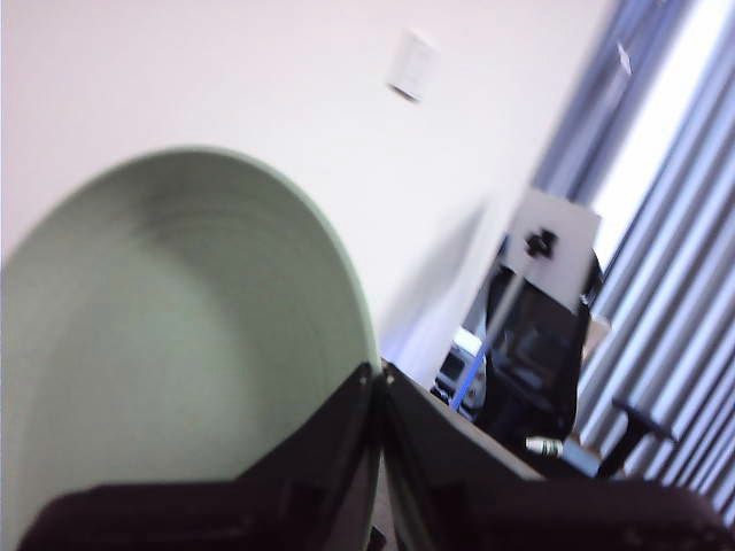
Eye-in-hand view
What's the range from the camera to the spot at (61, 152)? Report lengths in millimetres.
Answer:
That's 489 millimetres.
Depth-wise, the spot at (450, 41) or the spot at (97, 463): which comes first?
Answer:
The spot at (97, 463) is the nearer one.
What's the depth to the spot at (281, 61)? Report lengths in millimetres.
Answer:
It's about 646 millimetres away.
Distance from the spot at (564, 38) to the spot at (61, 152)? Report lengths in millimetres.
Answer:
That's roughly 1161 millimetres.
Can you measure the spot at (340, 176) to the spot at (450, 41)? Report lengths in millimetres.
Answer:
The distance is about 322 millimetres.
